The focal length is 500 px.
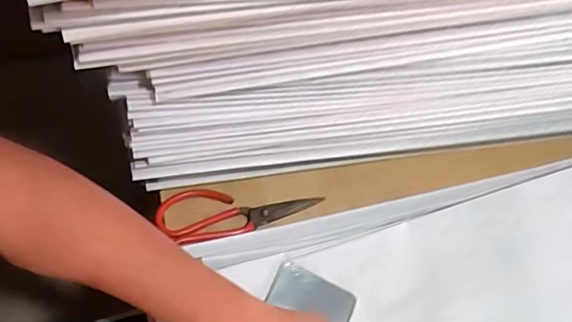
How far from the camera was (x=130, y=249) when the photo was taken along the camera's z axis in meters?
0.32

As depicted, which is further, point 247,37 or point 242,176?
point 242,176

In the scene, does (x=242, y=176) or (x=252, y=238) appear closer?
(x=252, y=238)

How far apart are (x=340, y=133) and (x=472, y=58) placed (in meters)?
0.15

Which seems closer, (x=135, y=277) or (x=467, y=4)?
(x=135, y=277)

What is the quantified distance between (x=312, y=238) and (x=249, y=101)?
14.4 centimetres

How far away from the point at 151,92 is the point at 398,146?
0.884 feet

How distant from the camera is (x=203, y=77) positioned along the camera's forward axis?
1.445 feet

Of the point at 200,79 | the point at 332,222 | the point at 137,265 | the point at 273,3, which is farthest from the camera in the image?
the point at 332,222

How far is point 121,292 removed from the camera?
33.0 centimetres

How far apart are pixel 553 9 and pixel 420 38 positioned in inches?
5.19

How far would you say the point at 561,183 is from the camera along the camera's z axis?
0.52m

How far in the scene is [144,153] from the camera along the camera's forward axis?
46.6 cm

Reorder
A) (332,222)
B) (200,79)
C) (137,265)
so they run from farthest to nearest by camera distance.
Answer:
(332,222) → (200,79) → (137,265)

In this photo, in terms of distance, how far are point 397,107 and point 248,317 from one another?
284 mm

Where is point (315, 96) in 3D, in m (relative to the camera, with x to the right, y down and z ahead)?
(0.025, -0.060, 0.495)

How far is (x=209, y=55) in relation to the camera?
0.42 meters

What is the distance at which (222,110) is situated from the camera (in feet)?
1.54

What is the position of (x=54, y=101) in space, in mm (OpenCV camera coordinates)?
(-703, -180, 1451)

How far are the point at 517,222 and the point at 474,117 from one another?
0.424ft

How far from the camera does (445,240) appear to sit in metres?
0.49

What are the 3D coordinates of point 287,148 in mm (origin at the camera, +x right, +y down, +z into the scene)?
(0, -11, 515)

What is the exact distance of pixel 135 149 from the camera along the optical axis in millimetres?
461
